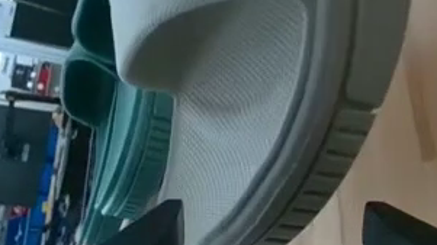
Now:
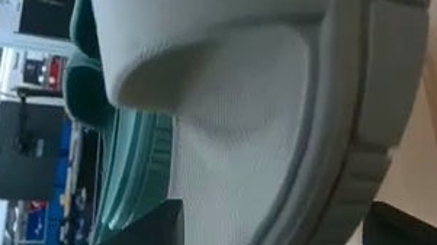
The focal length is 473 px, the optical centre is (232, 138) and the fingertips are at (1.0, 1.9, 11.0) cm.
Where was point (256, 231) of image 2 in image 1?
[250, 186]
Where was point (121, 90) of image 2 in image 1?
[132, 59]
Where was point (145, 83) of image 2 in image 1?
[156, 53]
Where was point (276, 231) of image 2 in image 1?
[264, 187]
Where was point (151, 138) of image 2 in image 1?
[149, 125]
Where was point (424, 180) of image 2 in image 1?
[409, 181]
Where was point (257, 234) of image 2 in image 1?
[247, 191]
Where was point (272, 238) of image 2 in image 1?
[259, 196]
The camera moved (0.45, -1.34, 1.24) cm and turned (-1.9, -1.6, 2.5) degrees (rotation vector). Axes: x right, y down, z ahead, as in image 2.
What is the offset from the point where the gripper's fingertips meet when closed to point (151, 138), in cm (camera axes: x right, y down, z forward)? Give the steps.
Same point in image 1: (149, 125)
Lens distortion: small
Corrected for the turn = (149, 125) rotated by (1.9, 1.6, -2.5) degrees = (162, 113)
Shift in y = 113 - 138 = -25 px
Pixels from centre = 113 - 138 = -25 px
Depth = (focal length * move down - pixels from centre * move ahead) / shift = (473 * (-1.34) - (-25) * 1.24) / (-25) = (-633.82 - (-31)) / (-25) = -602.82 / (-25) = 24.1 cm
Right of the camera = (x - centre x) * depth / focal length = (151 - 232) * 24.1 / 473 = -4.1 cm
Down from the camera = (y - centre y) * depth / focal length = (138 - 138) * 24.1 / 473 = 0.0 cm
Offset = (right, down, depth) - fingertips = (-4.1, 0.0, 24.1) - (1.0, 1.9, 11.0) = (-5.1, -1.9, 13.1) cm
Between the fingers? no
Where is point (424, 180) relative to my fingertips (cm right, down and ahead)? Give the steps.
Same point in image 1: (409, 181)
Lens distortion: small
Corrected for the turn = (409, 181) rotated by (1.9, 1.6, -2.5) degrees = (425, 158)
Shift in y = 158 - 180 = -22 px
Pixels from centre = 158 - 138 = 20 px
Depth = (focal length * move down - pixels from centre * move ahead) / shift = (473 * (-1.34) - 20 * 1.24) / (-22) = (-633.82 - 24.8) / (-22) = -658.62 / (-22) = 29.9 cm
Right of the camera = (x - centre x) * depth / focal length = (424 - 232) * 29.9 / 473 = 12.1 cm
Down from the camera = (y - centre y) * depth / focal length = (180 - 138) * 29.9 / 473 = 2.7 cm
Offset = (right, down, depth) - fingertips = (12.1, 2.7, 29.9) - (1.0, 1.9, 11.0) = (11.1, 0.8, 18.9) cm
Between the fingers? no
